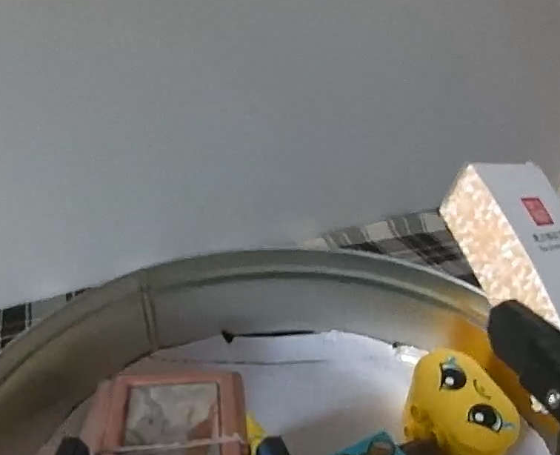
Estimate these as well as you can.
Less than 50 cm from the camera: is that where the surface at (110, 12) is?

Yes

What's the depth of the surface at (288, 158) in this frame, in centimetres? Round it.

34

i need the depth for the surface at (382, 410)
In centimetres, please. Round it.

21

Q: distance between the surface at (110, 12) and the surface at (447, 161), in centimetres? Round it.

32

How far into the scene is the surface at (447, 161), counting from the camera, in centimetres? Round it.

43

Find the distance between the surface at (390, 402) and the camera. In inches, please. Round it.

8

